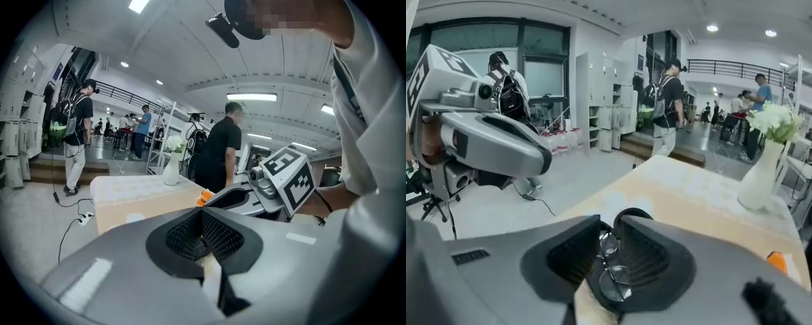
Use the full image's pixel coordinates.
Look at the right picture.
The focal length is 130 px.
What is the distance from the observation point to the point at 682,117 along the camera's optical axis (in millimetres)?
1371

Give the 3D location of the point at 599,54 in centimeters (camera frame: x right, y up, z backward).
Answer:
(-18.5, 186.3, -180.2)

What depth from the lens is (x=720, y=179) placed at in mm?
395

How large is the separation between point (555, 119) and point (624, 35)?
257.9 centimetres

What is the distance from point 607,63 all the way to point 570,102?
3.412 feet

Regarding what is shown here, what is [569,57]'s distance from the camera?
79.01 inches

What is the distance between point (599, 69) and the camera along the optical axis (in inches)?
75.69

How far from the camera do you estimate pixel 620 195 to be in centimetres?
34.9

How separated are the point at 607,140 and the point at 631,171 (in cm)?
211.2

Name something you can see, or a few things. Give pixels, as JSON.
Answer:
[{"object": "glasses", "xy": [612, 270]}]

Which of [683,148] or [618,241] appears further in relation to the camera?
[683,148]

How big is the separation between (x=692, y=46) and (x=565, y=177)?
5951 millimetres

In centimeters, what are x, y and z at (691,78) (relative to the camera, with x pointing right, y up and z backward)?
(310.3, 310.8, -372.7)

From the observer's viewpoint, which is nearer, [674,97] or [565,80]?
[674,97]

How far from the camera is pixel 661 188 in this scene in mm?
369

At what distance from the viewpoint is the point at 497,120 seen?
0.12m

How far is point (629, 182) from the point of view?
0.40 meters

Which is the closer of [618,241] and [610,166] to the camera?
[618,241]
